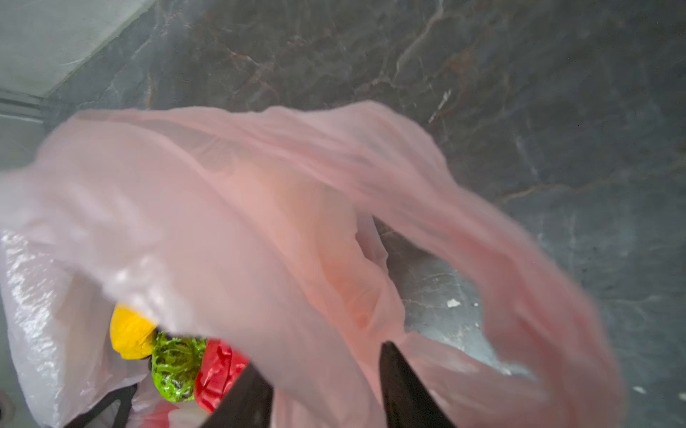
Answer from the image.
1. Estimate the real-world distance between the spot at pixel (336, 31) and the apple seen at (219, 371).
22.1 centimetres
2. i need the depth for the apple seen at (219, 371)
15.1 centimetres
3. Which of the spot at pixel (159, 383) and the spot at pixel (385, 360) is at the front, depth-wise?
the spot at pixel (385, 360)
